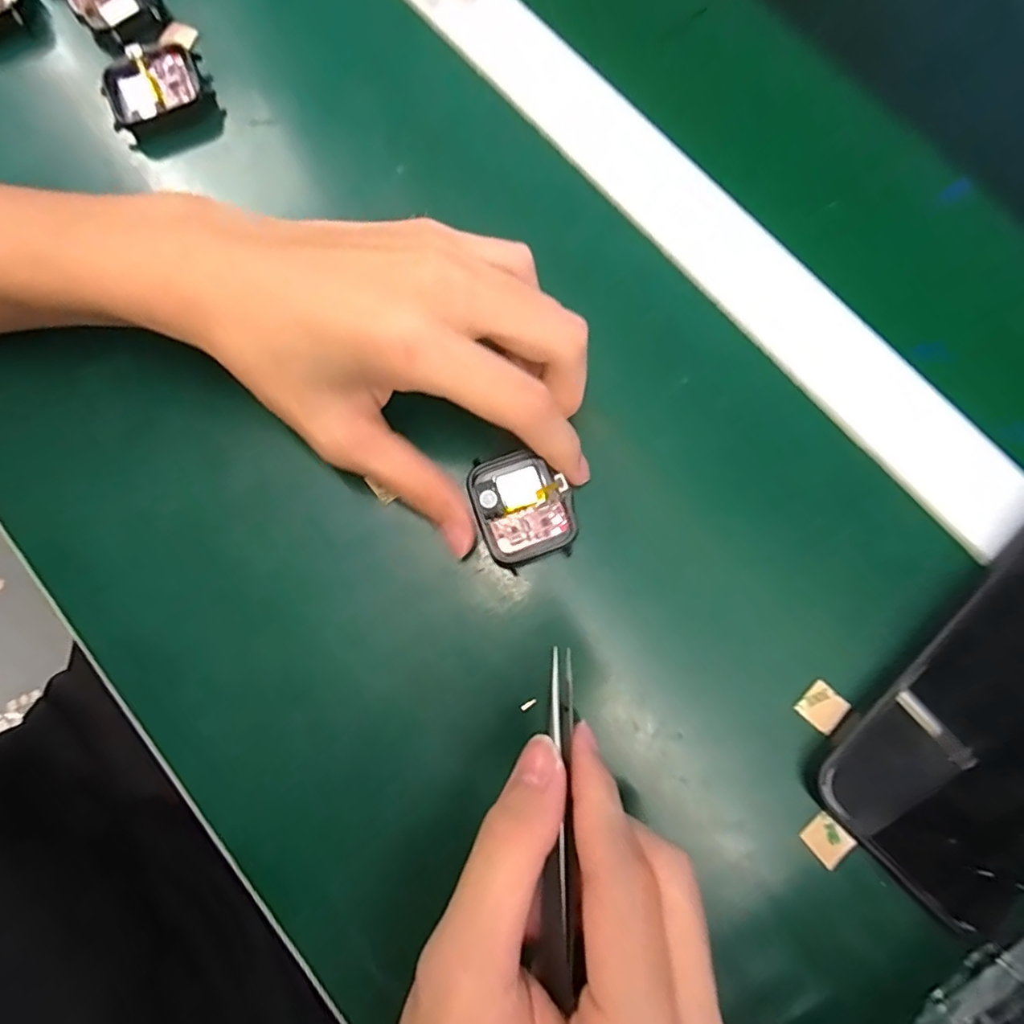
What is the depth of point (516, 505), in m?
0.230
